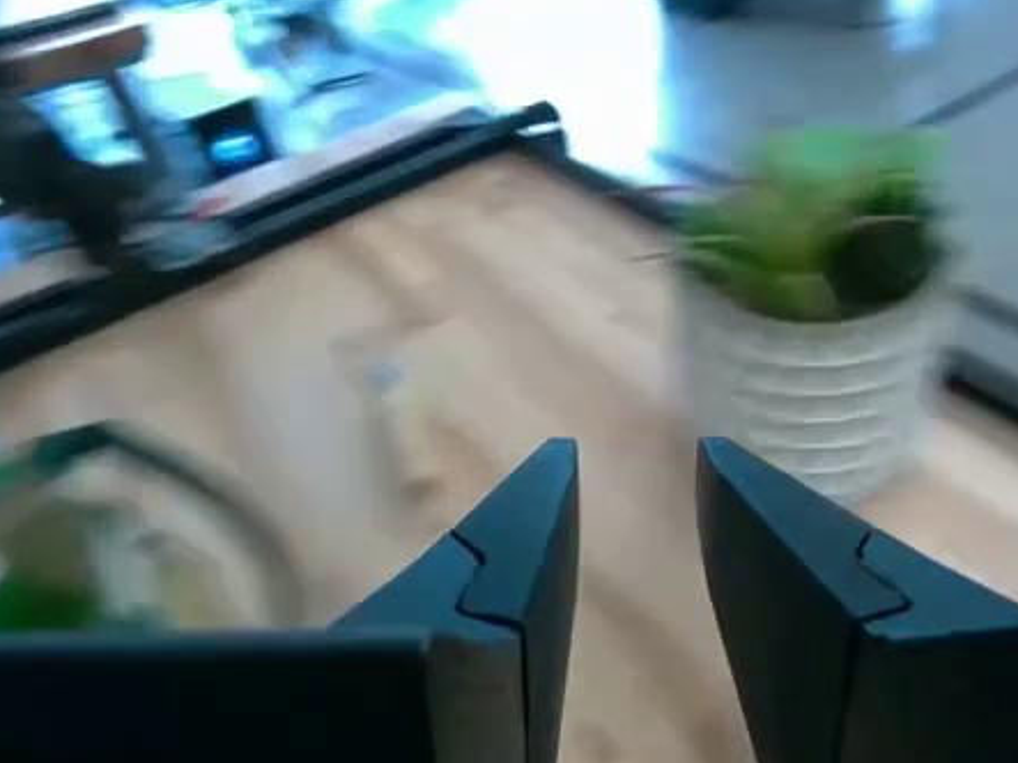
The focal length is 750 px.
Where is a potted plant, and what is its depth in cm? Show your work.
Position in the image: (816, 295)
Endpoints: (684, 322), (950, 306)
Span in the image = sqrt((950 - 684)**2 + (322 - 306)**2) = 266 px
Real span ~ 11.4 cm
Depth = focal length * real span / span in the image = 750 * 11.4 / 266 = 32.1 cm
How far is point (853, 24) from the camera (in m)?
3.107
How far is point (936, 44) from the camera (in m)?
2.867
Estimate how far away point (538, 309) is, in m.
0.542
